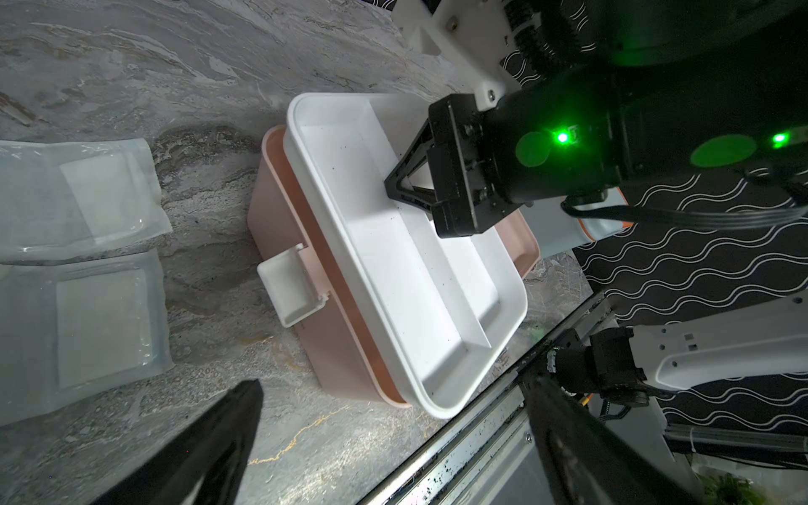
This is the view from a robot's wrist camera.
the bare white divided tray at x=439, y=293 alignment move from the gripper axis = Right by 34 millimeters, down by 55 millimeters.
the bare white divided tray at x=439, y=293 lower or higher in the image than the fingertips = Higher.
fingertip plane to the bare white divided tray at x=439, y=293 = 128 millimeters.
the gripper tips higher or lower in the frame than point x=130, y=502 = Higher.
